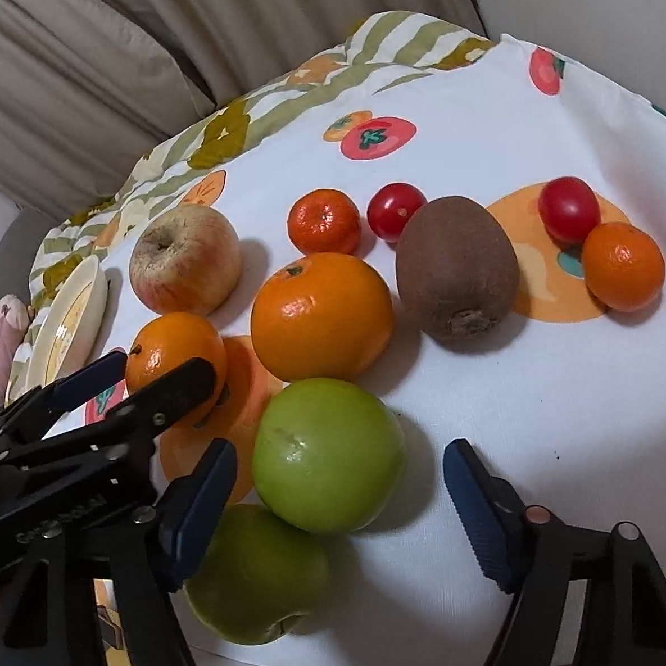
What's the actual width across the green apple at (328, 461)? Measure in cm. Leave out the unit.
4.5
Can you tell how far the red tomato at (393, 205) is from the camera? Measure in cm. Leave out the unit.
14.7
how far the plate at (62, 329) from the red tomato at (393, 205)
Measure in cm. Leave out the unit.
45.8
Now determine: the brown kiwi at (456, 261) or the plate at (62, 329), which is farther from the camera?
plate
